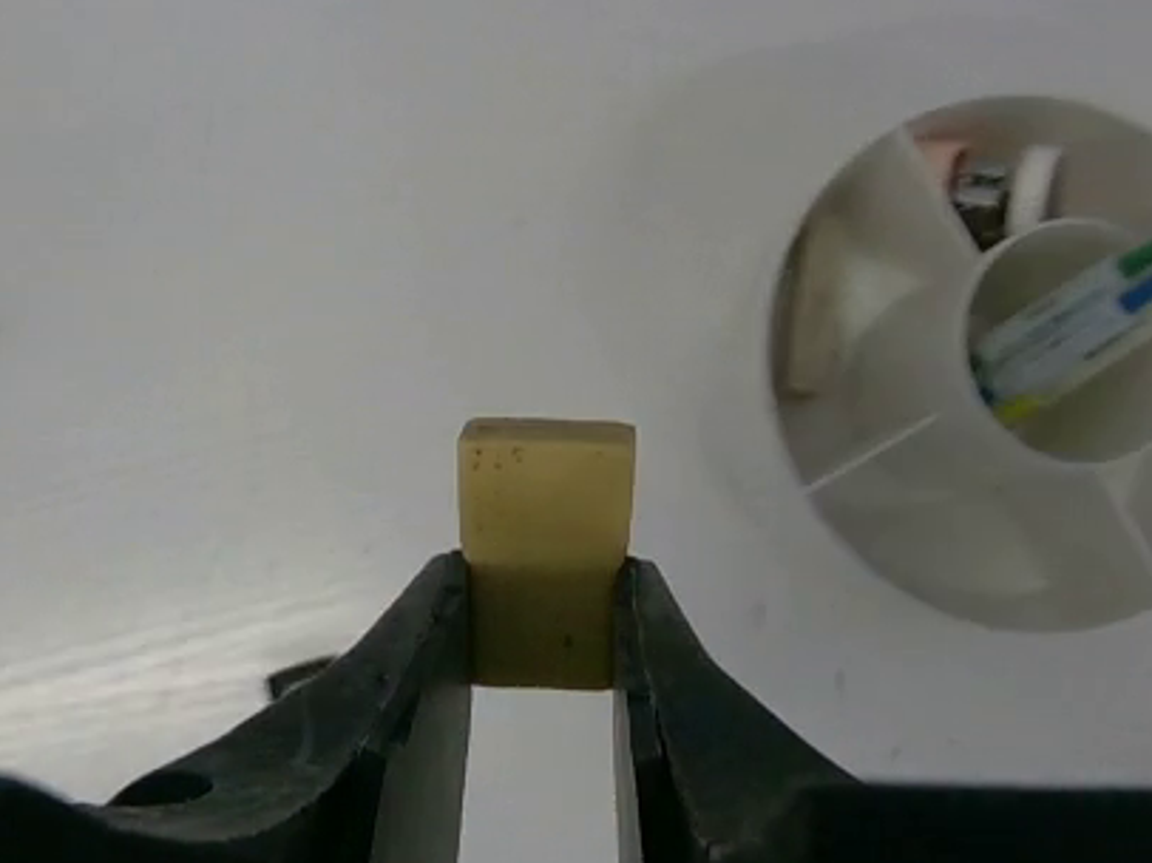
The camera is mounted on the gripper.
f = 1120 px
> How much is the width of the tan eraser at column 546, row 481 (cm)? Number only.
2.0
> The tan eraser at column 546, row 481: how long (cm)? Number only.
3.3
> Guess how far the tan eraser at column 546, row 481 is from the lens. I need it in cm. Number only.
13.6
